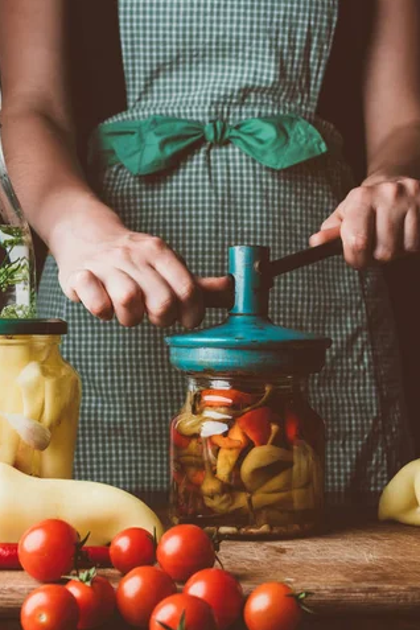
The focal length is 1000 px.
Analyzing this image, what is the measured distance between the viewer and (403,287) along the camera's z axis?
2.36m

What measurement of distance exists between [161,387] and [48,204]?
1.17 ft

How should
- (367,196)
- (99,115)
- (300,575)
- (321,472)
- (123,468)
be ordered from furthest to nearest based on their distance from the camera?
(99,115), (123,468), (367,196), (321,472), (300,575)

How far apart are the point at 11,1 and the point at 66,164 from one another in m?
0.35

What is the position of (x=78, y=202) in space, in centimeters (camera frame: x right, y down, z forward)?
(-18, -15, 138)

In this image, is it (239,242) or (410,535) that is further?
(239,242)

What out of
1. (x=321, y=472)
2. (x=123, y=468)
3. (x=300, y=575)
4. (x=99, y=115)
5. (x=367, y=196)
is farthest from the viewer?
(x=99, y=115)

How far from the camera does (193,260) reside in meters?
1.64

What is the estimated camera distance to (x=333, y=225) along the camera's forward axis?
51.1 inches

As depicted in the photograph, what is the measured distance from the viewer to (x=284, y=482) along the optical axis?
1036mm

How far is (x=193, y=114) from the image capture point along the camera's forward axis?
1651 mm

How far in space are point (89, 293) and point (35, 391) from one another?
0.13 metres

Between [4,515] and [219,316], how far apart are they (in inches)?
29.2

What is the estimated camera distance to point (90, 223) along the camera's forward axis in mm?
1310

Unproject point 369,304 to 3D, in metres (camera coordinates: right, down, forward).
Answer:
(0.27, -0.02, 1.70)

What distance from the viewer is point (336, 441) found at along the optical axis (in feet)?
5.34

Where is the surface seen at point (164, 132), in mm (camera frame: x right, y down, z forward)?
(-73, -292, 1616)

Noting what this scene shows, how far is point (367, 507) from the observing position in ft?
4.25

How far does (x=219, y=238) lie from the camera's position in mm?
1644

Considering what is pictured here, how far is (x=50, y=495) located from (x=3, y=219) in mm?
419

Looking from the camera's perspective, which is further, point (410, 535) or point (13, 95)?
point (13, 95)

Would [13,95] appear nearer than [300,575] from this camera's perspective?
No

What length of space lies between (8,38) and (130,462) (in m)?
0.73
